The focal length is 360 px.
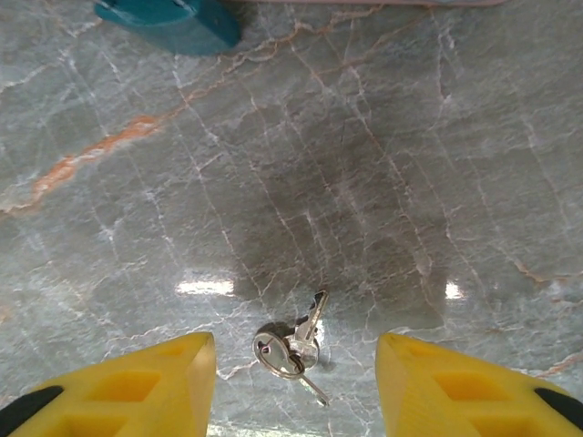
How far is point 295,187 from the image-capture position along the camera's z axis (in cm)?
10.4

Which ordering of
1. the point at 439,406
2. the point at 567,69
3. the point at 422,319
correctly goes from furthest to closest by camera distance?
the point at 422,319
the point at 567,69
the point at 439,406

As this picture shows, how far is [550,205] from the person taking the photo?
0.093m

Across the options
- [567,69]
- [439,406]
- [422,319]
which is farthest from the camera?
[422,319]

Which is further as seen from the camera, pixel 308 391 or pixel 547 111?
pixel 308 391

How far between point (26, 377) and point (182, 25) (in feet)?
0.483

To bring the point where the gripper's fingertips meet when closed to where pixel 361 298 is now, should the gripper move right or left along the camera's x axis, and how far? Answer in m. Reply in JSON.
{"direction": "right", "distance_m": 0.020}

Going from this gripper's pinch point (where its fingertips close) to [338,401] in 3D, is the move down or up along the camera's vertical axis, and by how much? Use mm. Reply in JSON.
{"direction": "down", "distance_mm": 27}

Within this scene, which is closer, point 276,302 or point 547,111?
point 547,111

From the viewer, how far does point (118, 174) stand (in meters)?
0.113

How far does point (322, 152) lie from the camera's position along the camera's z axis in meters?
0.100

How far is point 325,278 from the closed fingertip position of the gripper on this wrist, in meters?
0.024

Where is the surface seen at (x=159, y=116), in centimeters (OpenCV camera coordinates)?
(-4.0, -2.9, 10.6)

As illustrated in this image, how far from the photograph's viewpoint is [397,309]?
0.350ft

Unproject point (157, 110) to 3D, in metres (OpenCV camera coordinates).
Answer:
(-0.041, -0.031, 0.106)

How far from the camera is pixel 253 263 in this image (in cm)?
11.1

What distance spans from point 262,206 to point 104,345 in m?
0.082

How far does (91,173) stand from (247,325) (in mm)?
71

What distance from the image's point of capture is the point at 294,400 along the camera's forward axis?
0.120 m

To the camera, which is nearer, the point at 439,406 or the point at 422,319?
the point at 439,406

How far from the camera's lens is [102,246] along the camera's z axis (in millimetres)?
120

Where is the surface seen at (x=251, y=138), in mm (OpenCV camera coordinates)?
(-12, -22, 103)

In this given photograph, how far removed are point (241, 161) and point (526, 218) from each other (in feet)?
0.263

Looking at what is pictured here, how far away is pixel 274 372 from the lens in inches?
4.69

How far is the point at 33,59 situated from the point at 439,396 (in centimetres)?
14.1

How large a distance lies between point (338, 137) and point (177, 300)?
75 mm

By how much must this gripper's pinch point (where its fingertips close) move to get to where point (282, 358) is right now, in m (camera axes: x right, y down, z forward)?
(-0.004, 0.012, 0.024)
